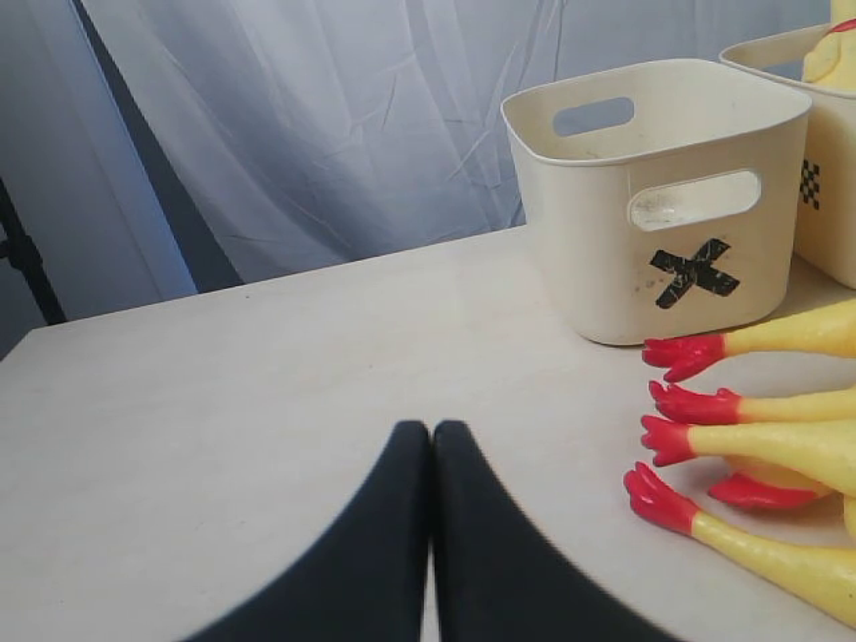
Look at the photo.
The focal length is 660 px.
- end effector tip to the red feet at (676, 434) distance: 23 centimetres.
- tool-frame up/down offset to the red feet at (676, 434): 10 centimetres down.
